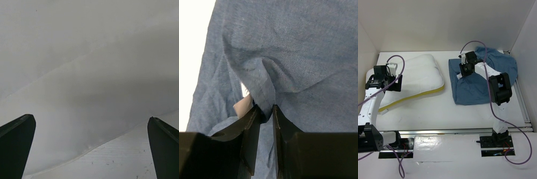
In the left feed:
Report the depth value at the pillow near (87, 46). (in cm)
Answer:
20.9
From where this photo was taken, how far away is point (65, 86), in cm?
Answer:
22.1
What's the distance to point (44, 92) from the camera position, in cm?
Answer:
22.7
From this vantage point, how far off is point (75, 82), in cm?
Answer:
21.8
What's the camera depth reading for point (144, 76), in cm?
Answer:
20.5
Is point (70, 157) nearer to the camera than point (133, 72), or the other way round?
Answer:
point (133, 72)
